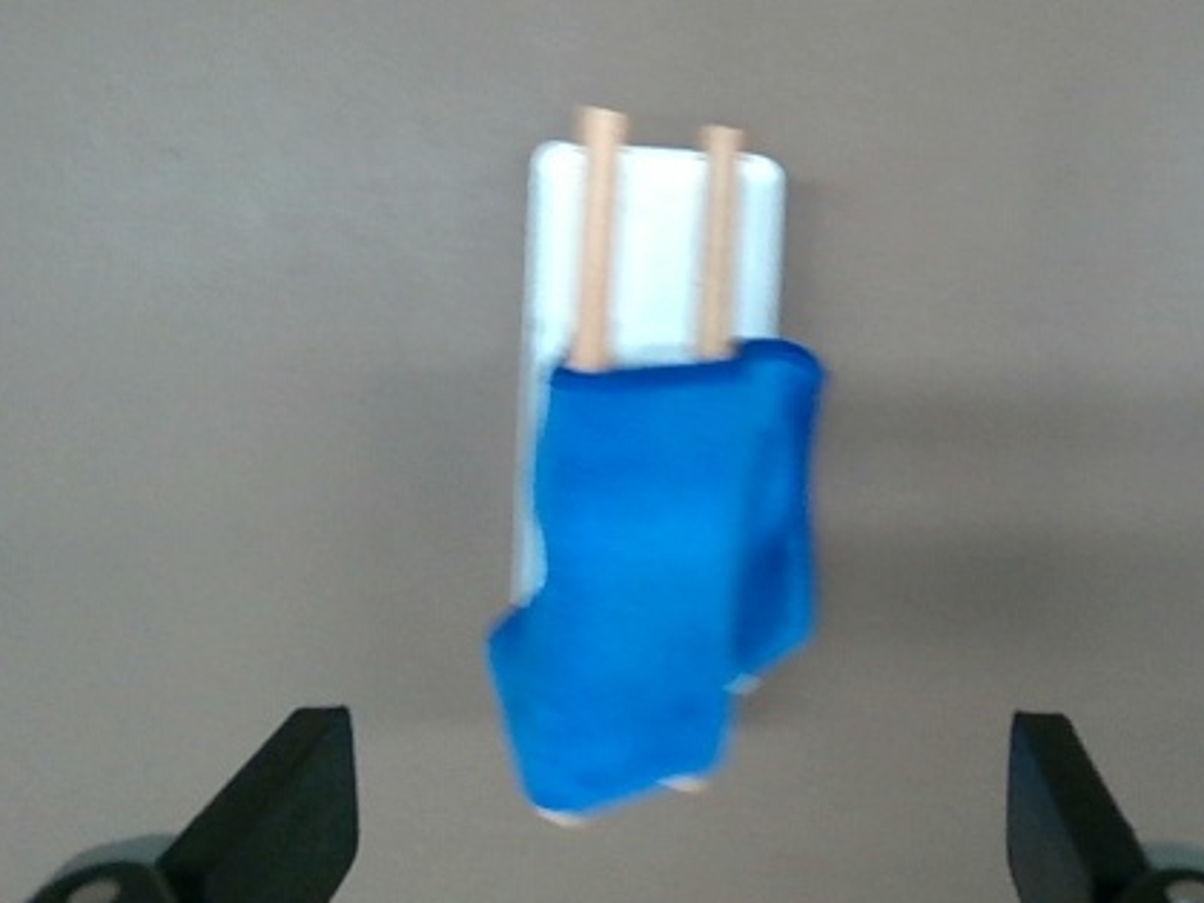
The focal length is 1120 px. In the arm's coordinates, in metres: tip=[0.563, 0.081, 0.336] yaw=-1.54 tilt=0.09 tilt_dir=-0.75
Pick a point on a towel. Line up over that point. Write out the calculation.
Towel: at (666, 563)
Where the gripper would land: (683, 523)
Error right in the image ~ -0.005 m
Error up in the image ~ -0.014 m
Image right, in the arm's axes = (cos(yaw), sin(yaw)) = (cos(-1.54), sin(-1.54)) = (0.031, -1.000)
Image up, in the arm's axes = (-sin(yaw), cos(yaw)) = (1.000, 0.031)
Move = error right * image right + error up * image up = -0.005 * (0.031, -1.000) + (-0.014) * (1.000, 0.031) = (-0.014, 0.005) m
Target = tip + move = (0.563, 0.081) + (-0.014, 0.005) = (0.549, 0.086) m
Length of the move = sqrt((-0.014)**2 + 0.005**2) = 0.015 m
Lined up already (within 0.02 m)? 0.015 < 0.02, so yes
